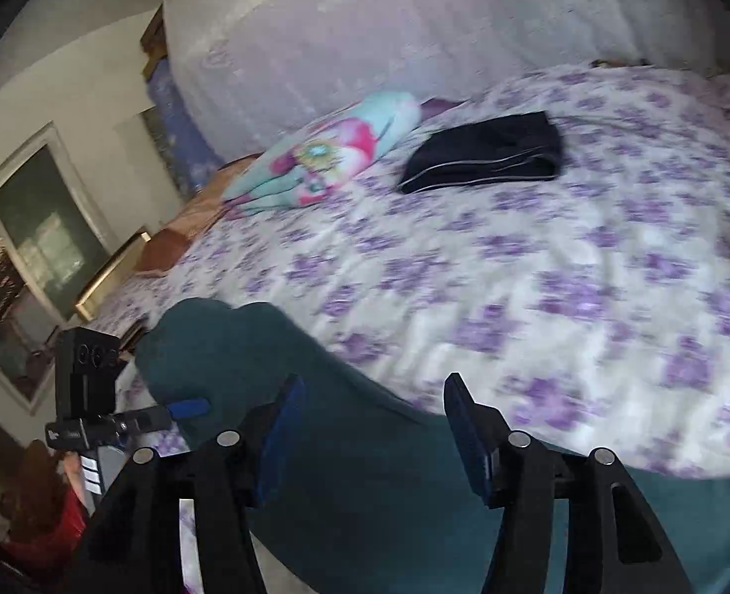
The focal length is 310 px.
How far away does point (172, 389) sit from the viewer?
0.295 metres

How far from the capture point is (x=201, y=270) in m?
0.568

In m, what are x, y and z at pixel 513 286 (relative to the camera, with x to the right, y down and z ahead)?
(0.120, -0.009, 0.228)

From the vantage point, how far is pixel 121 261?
1296 millimetres

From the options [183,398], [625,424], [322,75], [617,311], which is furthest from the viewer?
[322,75]

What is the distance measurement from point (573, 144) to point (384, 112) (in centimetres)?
43.1

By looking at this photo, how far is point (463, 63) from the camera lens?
559 millimetres

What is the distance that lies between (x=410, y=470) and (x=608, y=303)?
0.617 feet

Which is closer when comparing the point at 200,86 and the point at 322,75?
the point at 322,75

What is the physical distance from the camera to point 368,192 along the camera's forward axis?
0.513 meters

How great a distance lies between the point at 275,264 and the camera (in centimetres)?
42.0

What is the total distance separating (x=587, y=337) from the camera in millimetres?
169

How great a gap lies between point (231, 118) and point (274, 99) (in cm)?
23.0

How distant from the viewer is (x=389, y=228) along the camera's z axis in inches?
15.58

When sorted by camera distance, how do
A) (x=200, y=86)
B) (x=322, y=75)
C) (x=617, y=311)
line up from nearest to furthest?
(x=617, y=311)
(x=322, y=75)
(x=200, y=86)

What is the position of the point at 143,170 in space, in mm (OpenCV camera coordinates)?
(-1321, -752, 1353)

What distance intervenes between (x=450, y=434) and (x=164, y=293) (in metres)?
0.665

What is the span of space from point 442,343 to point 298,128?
99.4cm

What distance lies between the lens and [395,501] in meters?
0.142

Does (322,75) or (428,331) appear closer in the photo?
(428,331)

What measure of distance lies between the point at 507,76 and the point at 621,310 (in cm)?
63.5

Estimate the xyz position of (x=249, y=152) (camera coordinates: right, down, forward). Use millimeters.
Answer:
(-469, -583, 1077)

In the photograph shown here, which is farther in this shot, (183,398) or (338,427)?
(183,398)
